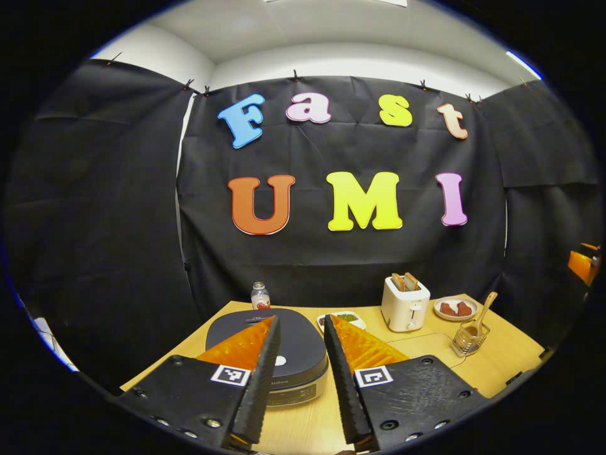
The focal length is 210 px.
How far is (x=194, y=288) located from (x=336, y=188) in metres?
0.907

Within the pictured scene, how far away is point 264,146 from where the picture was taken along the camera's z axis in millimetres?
856

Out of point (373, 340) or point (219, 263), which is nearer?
point (373, 340)

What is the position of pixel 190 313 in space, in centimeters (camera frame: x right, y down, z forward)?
(-61.5, 52.1, 87.7)

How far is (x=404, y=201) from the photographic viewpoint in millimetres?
792

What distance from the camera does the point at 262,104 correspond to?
0.837m

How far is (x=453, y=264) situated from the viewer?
713mm

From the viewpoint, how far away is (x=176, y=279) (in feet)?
2.745

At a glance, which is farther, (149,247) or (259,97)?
(259,97)

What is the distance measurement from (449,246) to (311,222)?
0.640 m

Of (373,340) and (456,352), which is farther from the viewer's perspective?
(456,352)

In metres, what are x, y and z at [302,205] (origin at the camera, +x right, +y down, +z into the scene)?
(-0.002, -0.108, 0.848)

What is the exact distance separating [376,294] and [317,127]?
910mm

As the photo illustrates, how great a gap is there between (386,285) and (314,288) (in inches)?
13.24

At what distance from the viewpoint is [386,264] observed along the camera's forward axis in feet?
2.640

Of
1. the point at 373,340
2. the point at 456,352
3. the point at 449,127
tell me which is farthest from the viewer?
the point at 449,127

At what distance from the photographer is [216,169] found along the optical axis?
0.867 metres

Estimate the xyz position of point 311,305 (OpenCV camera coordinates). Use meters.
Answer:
(0.036, 0.401, 0.852)

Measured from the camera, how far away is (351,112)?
81.6 cm

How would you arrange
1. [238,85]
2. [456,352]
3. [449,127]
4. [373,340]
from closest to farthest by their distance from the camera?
[373,340] → [456,352] → [449,127] → [238,85]

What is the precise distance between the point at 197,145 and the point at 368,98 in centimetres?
92.0

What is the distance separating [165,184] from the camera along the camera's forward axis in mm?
791

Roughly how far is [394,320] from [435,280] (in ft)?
1.323
